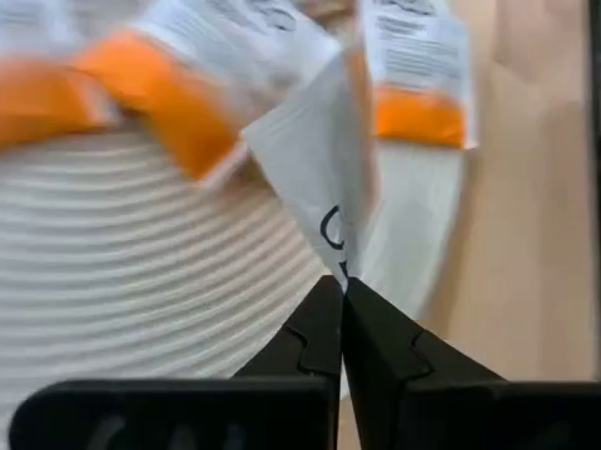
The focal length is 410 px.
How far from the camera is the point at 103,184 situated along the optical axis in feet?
0.429

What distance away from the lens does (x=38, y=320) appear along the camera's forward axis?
11.7cm

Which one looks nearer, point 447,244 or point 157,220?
point 157,220

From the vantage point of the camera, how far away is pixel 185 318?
0.440 feet

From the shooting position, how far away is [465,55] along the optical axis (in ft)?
0.706

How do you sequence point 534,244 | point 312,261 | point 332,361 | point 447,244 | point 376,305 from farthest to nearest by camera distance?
point 534,244
point 447,244
point 312,261
point 376,305
point 332,361

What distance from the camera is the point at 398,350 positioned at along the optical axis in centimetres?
6.7

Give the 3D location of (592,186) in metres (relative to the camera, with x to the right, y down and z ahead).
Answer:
(0.190, -0.025, 0.257)

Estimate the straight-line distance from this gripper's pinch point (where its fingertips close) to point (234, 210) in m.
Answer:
0.058

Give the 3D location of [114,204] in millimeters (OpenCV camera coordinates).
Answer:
(-60, -7, 131)

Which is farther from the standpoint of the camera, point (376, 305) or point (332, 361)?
point (376, 305)

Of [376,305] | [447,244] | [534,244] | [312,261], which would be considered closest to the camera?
[376,305]

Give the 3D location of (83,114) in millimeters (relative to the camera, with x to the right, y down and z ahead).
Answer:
(-69, -35, 129)

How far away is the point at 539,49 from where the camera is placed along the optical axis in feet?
0.860

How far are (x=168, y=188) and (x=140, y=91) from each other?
0.105 feet

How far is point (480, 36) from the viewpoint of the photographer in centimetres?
23.6

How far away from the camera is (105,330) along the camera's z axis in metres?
0.124

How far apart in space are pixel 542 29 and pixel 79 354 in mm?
323

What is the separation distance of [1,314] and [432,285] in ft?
0.524

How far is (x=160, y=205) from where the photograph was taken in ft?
0.449

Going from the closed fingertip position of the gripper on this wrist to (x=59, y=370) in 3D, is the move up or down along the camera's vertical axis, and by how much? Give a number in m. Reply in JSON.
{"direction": "down", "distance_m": 0.022}

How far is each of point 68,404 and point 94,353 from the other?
0.099 m

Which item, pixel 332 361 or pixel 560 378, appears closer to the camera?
pixel 332 361

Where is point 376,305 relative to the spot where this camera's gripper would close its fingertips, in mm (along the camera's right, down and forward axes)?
(3, -3, -23)

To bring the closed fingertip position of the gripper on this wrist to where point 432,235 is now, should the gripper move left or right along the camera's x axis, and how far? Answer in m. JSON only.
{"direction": "right", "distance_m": 0.049}

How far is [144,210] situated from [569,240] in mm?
236

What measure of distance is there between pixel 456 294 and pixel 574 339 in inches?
3.63
